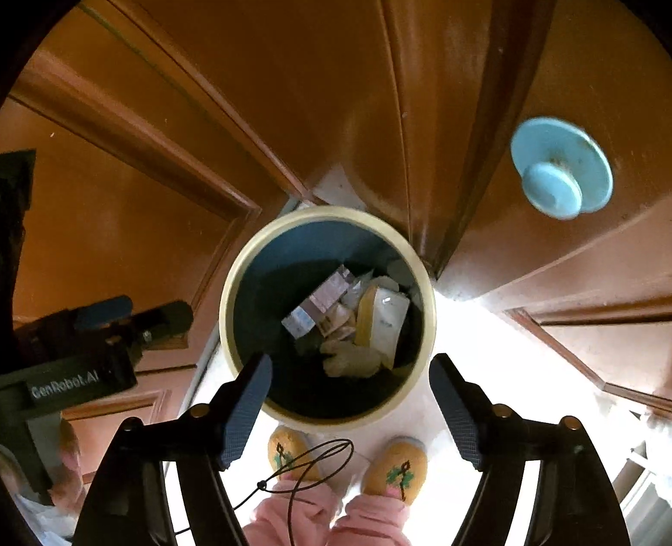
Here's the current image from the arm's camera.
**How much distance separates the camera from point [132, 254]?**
29.6 cm

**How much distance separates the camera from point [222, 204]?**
40.7 cm

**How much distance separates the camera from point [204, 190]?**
36.2 cm

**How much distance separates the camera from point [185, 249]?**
38.6 cm

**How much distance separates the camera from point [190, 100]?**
24.3 cm

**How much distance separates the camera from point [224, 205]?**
41.1 cm

